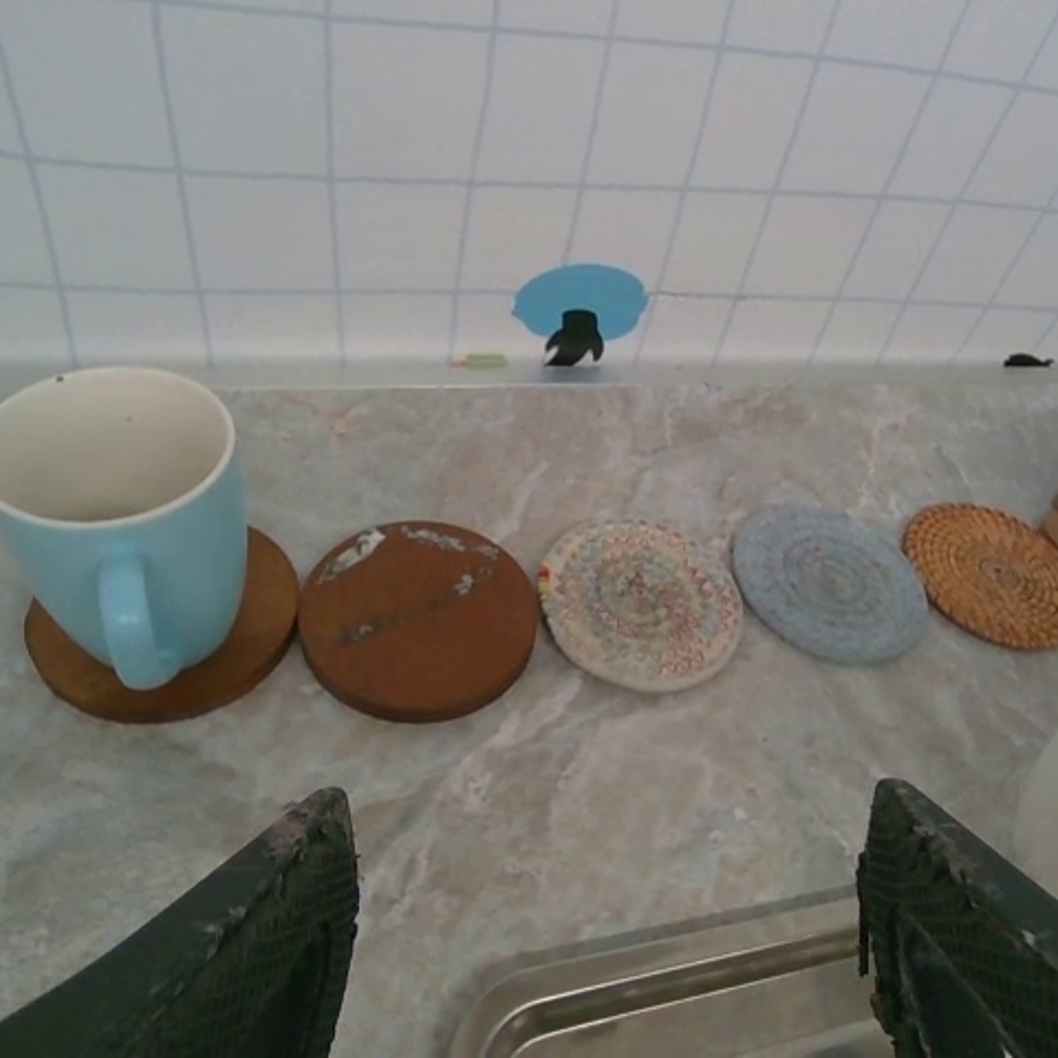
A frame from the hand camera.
If you faced the camera, which of your ears, left or right, would be nearer to the blue cup at <106, 472>?
[A] right
[B] left
[A]
Does the left side of the frame lie nearer to the orange woven coaster at <992, 574> than the right side does?
[A] yes
[B] no
[B]
